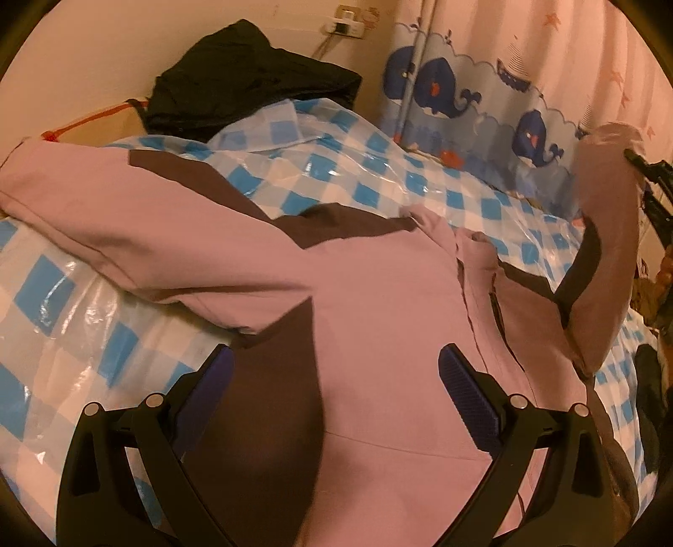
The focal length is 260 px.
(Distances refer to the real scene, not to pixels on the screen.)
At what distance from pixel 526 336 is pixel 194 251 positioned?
1.427 ft

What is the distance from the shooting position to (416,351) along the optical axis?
0.807 feet

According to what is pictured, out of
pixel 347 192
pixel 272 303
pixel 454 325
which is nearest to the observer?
pixel 272 303

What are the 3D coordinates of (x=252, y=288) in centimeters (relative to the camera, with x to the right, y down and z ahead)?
(-7.2, 1.1, 22.0)

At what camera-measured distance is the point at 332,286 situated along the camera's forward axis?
26.0 cm

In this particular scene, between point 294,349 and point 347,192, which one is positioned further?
point 347,192

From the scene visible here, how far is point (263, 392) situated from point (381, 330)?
126 mm

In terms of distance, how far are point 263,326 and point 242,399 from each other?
2.61 inches

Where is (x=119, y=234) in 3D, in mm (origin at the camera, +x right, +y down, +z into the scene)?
(-177, -34, 158)

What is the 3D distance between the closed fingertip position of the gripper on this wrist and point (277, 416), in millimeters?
89

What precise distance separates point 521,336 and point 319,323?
30.8cm

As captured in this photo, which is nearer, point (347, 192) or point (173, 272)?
point (173, 272)

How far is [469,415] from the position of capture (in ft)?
0.253

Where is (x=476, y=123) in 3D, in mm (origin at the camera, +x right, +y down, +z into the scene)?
(514, -550, 720)

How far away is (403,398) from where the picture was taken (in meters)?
0.203

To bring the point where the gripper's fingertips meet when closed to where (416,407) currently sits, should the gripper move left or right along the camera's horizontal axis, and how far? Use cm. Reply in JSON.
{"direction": "right", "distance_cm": 7.2}

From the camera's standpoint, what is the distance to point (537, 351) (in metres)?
0.286

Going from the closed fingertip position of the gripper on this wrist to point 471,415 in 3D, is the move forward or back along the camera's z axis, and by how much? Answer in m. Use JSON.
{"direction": "back", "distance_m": 0.055}

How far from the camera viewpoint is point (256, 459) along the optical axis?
0.141 metres

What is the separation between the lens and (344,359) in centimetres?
21.3

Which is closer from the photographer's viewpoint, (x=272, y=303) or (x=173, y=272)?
(x=173, y=272)

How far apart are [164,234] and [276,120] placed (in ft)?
1.459

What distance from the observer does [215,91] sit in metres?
0.422

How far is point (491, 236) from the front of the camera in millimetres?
558

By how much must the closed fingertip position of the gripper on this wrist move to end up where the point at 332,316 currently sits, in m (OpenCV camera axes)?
(-0.001, 0.002, 0.105)

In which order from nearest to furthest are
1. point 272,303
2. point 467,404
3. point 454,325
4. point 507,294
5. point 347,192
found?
point 467,404, point 272,303, point 454,325, point 507,294, point 347,192

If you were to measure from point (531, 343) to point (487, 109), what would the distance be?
0.852 meters
